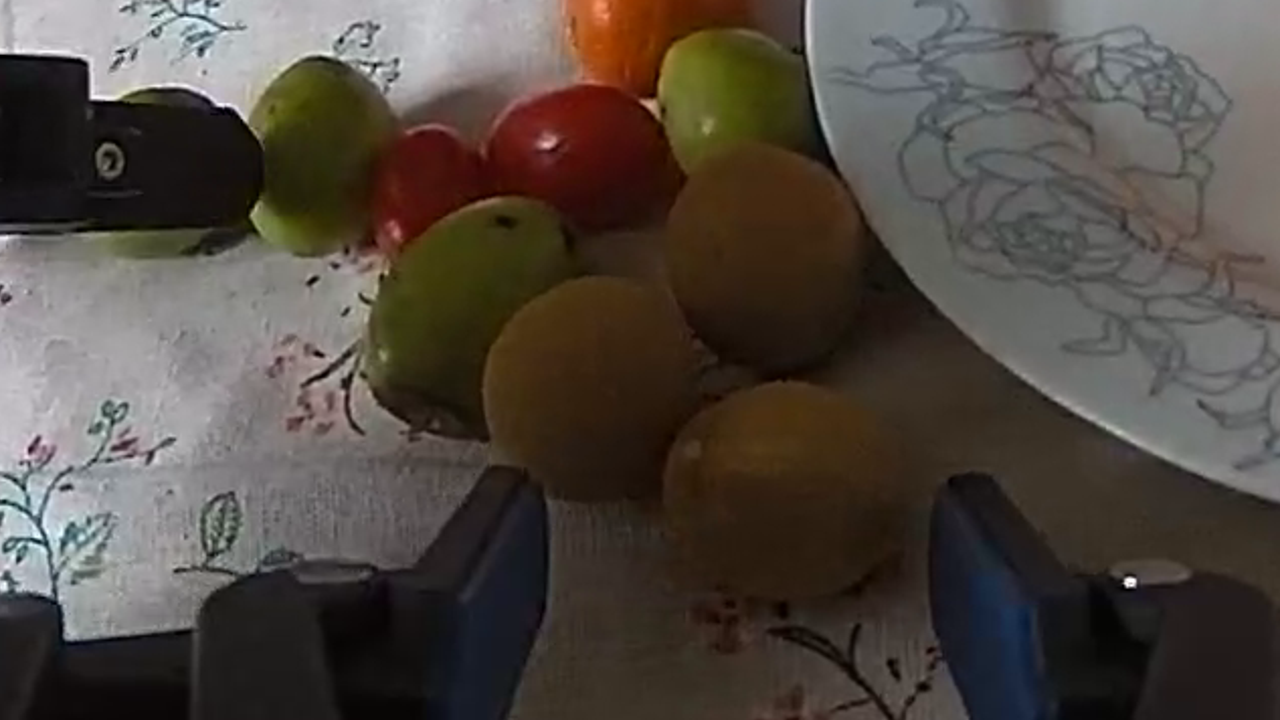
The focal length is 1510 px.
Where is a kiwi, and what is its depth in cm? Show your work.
Position in the image: (767, 229)
Edges: (727, 356), (804, 156)
Span in the image = √((804 − 727)² + (356 − 156)²) = 214 px
Physical span ≈ 2.8 cm
Depth = focal length × physical span / span in the image = 1510 × 2.8 / 214 = 19.8 cm
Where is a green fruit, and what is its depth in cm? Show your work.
Position in the image: (486, 257)
Edges: (398, 415), (521, 199)
Span in the image = √((521 − 398)² + (415 − 199)²) = 249 px
Physical span ≈ 3.5 cm
Depth = focal length × physical span / span in the image = 1510 × 3.5 / 249 = 21.2 cm
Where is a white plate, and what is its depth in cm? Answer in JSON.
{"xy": [1115, 112], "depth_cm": 21.0}
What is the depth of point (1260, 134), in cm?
19.9
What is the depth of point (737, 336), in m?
0.19
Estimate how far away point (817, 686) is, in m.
0.17
